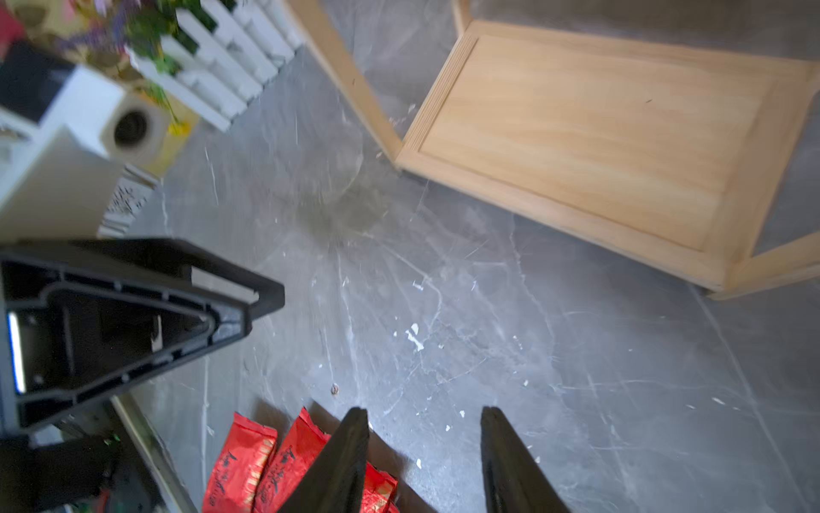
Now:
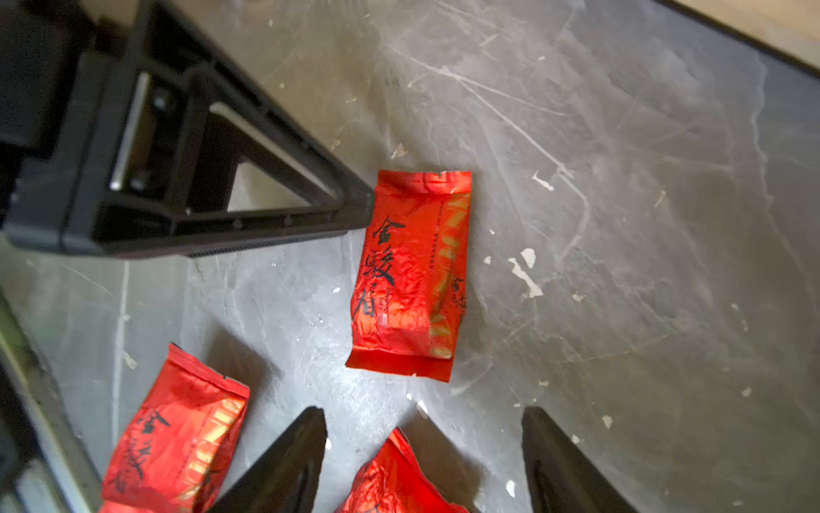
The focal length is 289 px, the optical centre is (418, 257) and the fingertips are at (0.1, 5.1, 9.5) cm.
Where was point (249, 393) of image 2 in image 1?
[277, 434]
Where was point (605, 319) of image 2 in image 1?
[455, 355]
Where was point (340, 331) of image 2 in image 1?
[323, 389]
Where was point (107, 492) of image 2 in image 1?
[205, 506]
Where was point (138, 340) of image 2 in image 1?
[214, 418]
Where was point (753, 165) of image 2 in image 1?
[513, 260]
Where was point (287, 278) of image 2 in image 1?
[294, 364]
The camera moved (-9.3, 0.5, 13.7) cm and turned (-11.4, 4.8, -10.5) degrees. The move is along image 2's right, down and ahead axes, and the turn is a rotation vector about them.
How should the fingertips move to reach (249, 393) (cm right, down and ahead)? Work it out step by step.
Same point in image 1: (277, 434)
Lens distortion: small, but non-square pixels can throw off triangulation
Depth by eye ≈ 15.7 cm
Right of the camera ≈ -9.2 cm
Down from the camera ≈ 6.9 cm
From the fingertips = (right, down, depth) - fingertips = (-9.2, 6.9, 15.7) - (0.1, 5.1, 9.5) = (-9.3, 1.8, 6.2) cm
Between the fingers? no
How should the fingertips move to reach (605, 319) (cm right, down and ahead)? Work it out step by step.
Same point in image 1: (455, 355)
Lens distortion: small
Corrected for the turn = (455, 355) rotated by (11.4, -4.8, 10.5) degrees = (417, 297)
Shift in x = 417 - 605 = -188 px
Pixels from centre = 417 - 418 = -1 px
Depth = (focal length · move right - pixels from centre · move ahead) / shift = (289 · (-9.3) - (-1) · 13.7) / (-188) = (-2687.7 - (-13.7)) / (-188) = -2674 / (-188) = 14.2 cm
Right of the camera ≈ 9.1 cm
Down from the camera ≈ 2.8 cm
From the fingertips = (right, down, depth) - fingertips = (9.1, 2.8, 14.2) - (0.1, 5.1, 9.5) = (9.0, -2.3, 4.7) cm
Between the fingers? no
